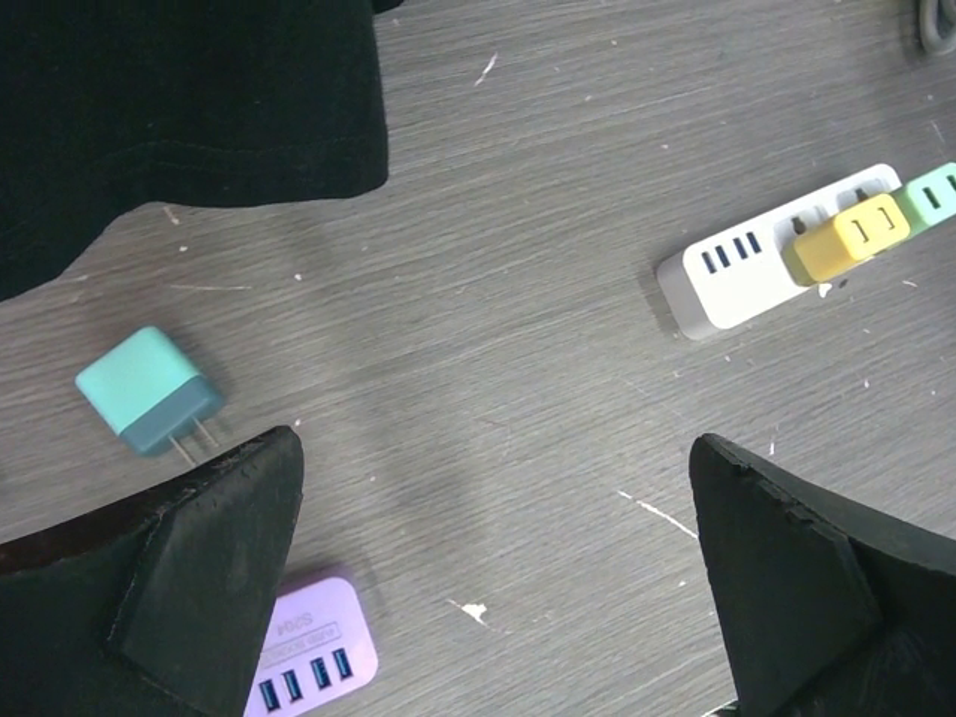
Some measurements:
### After a horizontal flip of the image, would the teal plug @ <150, 395> sit on the left side of the yellow USB plug @ <867, 227>?
No.

### To tow the teal plug @ <150, 395> over to the yellow USB plug @ <867, 227>, which way should the robot drag it, right or left?
Right.

